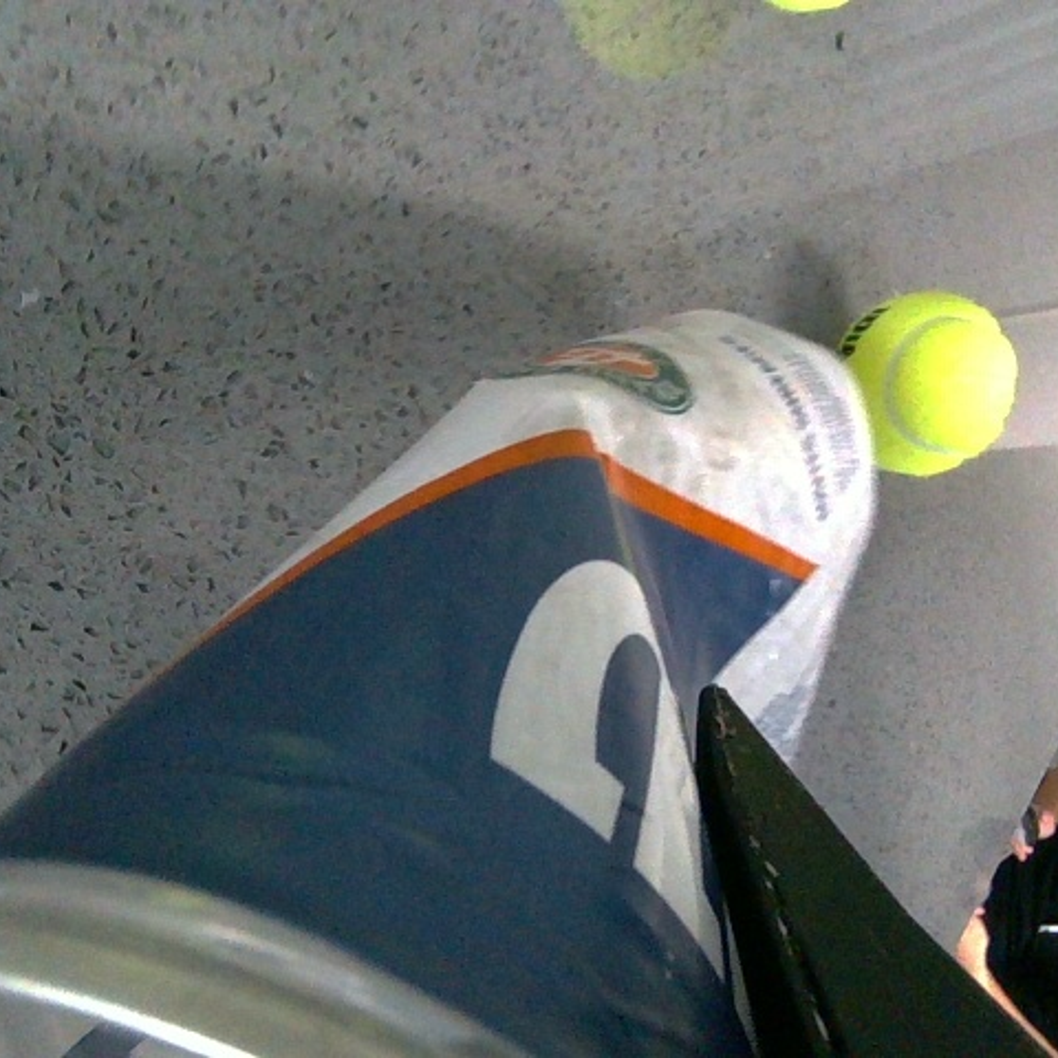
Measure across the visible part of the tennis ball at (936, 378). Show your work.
Real size ~ 6.4 cm
Opposite edges: (907, 293), (963, 458)
Size in pixels = sqrt((963 - 907)**2 + (458 - 293)**2) = 174 px
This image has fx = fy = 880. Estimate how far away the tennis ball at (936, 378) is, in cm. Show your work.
Distance = focal length * real size / size in pixels = 880 * 6.4 / 174 = 32.4 cm
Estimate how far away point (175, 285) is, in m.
0.154
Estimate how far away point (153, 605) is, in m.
0.150
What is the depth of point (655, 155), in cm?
26.8
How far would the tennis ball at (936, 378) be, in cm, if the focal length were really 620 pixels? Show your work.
Distance = focal length * real size / size in pixels = 620 * 6.4 / 174 = 22.8 cm
